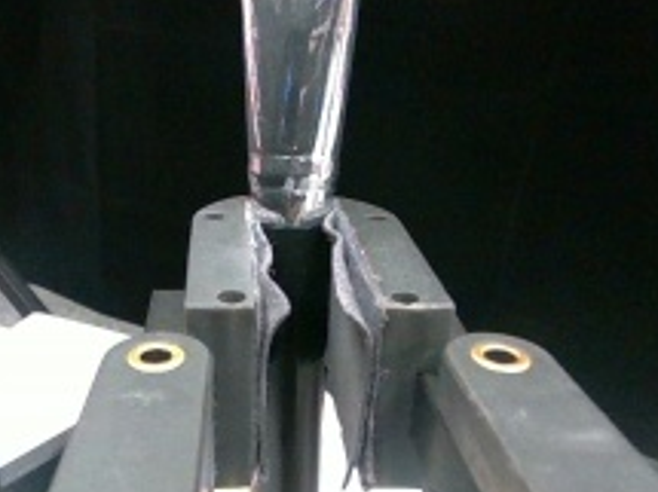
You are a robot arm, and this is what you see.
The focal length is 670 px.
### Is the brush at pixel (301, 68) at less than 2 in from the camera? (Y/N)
N

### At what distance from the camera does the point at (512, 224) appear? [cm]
100.1

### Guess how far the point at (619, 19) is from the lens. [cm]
90.0

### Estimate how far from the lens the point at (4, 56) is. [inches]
45.9

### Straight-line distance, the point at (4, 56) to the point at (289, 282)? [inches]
49.9

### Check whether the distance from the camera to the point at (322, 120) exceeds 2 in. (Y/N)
Y

